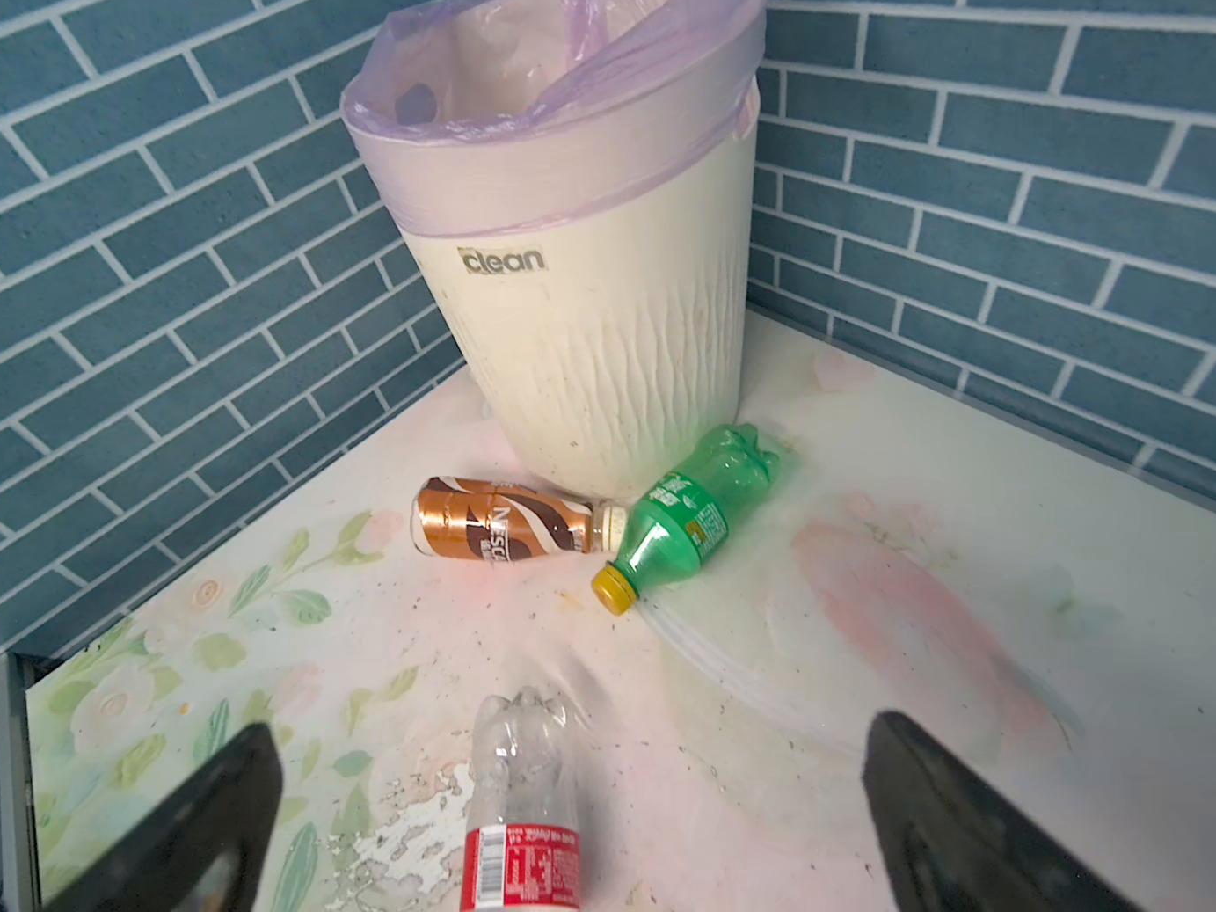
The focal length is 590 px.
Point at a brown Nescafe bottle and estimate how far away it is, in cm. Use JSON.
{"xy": [471, 518], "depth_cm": 44.8}
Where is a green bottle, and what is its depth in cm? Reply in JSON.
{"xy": [717, 485], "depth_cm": 42.3}
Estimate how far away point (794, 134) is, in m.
0.506
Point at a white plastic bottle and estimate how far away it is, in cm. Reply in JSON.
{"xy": [524, 829], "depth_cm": 30.4}
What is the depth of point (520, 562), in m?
0.481
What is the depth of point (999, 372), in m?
0.486
